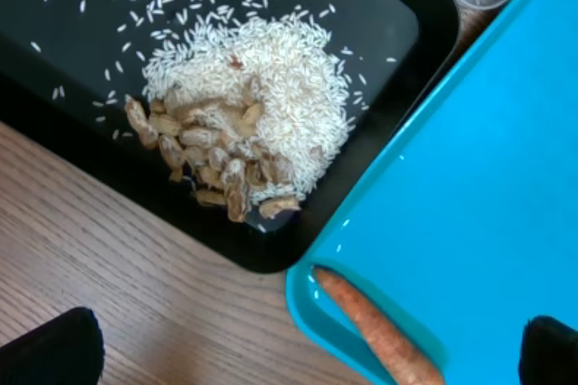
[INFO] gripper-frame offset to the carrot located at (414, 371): Right: 6.6 cm, down: 18.1 cm and forward: 14.6 cm.
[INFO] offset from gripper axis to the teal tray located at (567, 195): Right: 16.9 cm and down: 8.3 cm.
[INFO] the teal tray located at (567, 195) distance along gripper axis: 20.3 cm.
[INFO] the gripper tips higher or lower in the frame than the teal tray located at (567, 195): Lower.
